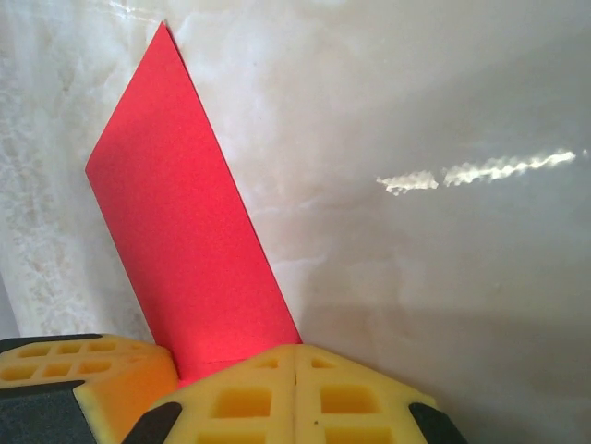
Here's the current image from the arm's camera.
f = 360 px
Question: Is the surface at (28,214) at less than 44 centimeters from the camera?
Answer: yep

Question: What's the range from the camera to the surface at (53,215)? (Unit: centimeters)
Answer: around 23.0 centimeters

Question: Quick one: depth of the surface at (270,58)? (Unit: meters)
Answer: around 0.076 meters

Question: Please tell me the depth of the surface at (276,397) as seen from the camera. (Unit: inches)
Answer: around 2.6 inches

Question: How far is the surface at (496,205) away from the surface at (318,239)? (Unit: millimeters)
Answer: around 36 millimeters

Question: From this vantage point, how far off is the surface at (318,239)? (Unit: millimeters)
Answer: around 79 millimeters

